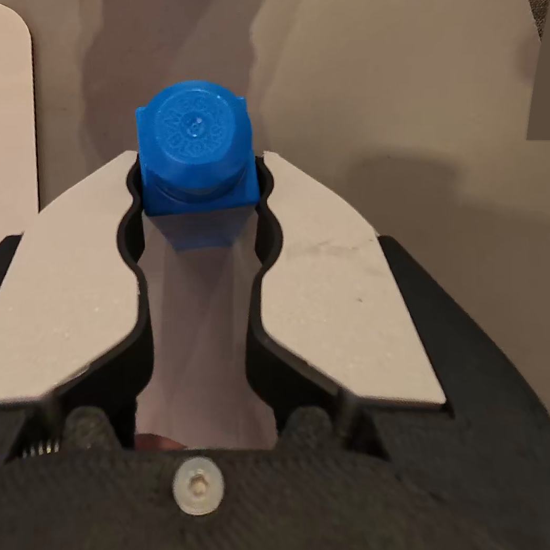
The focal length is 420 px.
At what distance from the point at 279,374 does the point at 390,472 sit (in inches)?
0.85

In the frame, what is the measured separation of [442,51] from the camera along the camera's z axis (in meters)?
0.244

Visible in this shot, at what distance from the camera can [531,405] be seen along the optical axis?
0.073 meters

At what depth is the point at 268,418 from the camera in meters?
0.224

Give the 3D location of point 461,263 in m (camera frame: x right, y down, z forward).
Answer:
(0.094, -0.010, 0.243)

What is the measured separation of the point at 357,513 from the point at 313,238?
0.170 ft

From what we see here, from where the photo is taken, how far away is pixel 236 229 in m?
0.157

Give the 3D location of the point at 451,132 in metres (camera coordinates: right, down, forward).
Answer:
(0.096, -0.082, 0.244)

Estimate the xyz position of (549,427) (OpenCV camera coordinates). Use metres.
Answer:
(0.037, 0.019, 0.071)

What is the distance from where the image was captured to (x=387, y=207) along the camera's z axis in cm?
23.7

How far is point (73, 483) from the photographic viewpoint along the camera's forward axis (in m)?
0.052

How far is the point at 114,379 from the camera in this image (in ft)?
0.230

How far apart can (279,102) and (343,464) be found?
0.208 metres

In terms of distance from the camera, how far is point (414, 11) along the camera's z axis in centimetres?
24.2

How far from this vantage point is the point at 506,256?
0.809ft
